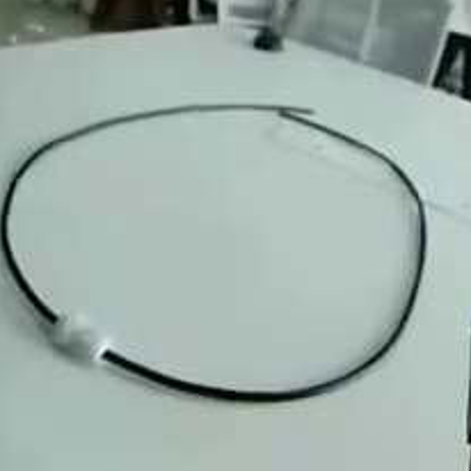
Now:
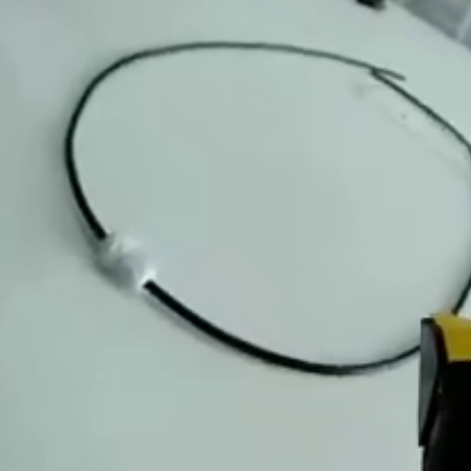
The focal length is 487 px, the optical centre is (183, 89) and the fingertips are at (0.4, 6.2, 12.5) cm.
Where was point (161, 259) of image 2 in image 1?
[114, 330]
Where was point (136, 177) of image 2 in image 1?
[74, 257]
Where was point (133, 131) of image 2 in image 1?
[64, 214]
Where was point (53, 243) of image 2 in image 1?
[7, 332]
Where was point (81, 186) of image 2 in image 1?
[23, 276]
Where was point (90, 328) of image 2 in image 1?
[54, 403]
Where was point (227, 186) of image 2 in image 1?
[160, 249]
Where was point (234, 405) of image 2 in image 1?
[211, 446]
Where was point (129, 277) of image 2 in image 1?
[87, 351]
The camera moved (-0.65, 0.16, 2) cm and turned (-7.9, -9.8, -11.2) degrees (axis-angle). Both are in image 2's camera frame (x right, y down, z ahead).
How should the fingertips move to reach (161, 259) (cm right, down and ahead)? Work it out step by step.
Same point in image 1: (114, 330)
Lens distortion: too large to triangulate
Estimated depth ≈ 27.3 cm
Right of the camera ≈ -1.3 cm
Down from the camera ≈ 10.0 cm
Offset = (right, down, depth) - fingertips = (-1.3, 10.0, 27.3) - (0.4, 6.2, 12.5) = (-1.7, 3.8, 14.8) cm
Would the fingertips close on that exact spot? no
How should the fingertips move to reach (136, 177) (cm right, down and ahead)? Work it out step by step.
Same point in image 1: (74, 257)
Lens distortion: too large to triangulate
Estimated depth ≈ 32.9 cm
Right of the camera = (x - centre x) · depth / focal length = (136 - 183) · 32.9 / 487 = -3.2 cm
Down from the camera = (y - centre y) · depth / focal length = (177 - 89) · 32.9 / 487 = 5.9 cm
Offset = (right, down, depth) - fingertips = (-3.2, 5.9, 32.9) - (0.4, 6.2, 12.5) = (-3.6, -0.3, 20.4) cm
Would the fingertips close on that exact spot? no
